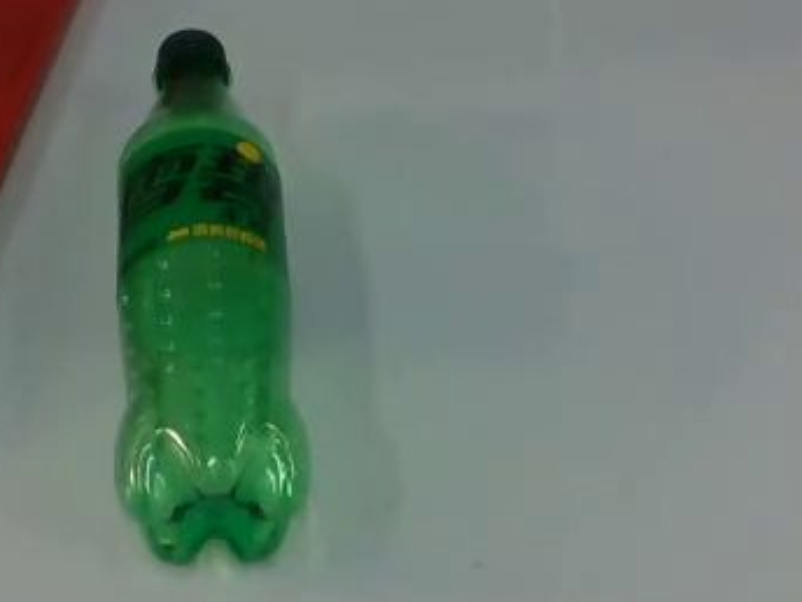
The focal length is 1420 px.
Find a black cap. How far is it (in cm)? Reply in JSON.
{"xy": [187, 52], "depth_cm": 57.3}
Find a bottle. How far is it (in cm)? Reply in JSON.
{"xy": [213, 465], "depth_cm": 43.7}
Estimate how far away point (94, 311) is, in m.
0.539
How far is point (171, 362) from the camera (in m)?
0.457
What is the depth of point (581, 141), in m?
0.596
